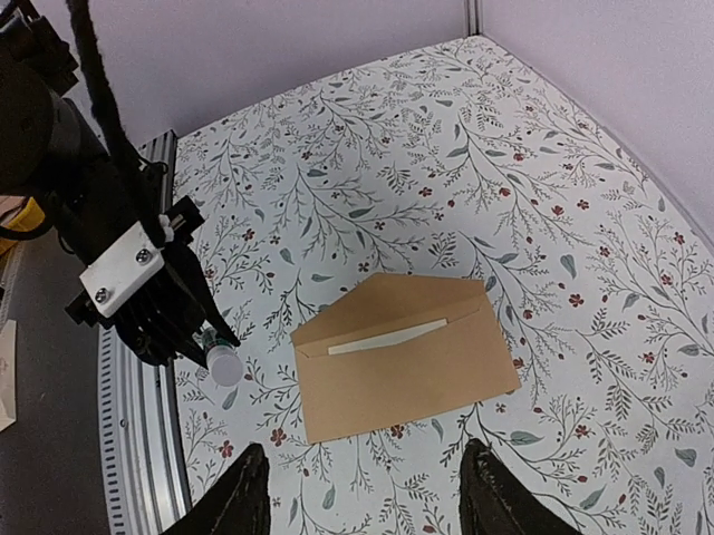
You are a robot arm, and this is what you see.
(1) Range to point 222,65?
Solution: Roughly 67.4 cm.
(2) Find the real distance, not the image one, between point 279,94 and point 456,412.
Solution: Roughly 73.0 cm.
(3) Does point 456,412 fall at a range of less than 60 cm from the camera? (Y/N)
Solution: Y.
(4) distance point 155,464 and point 421,124
Solution: Roughly 60.7 cm.
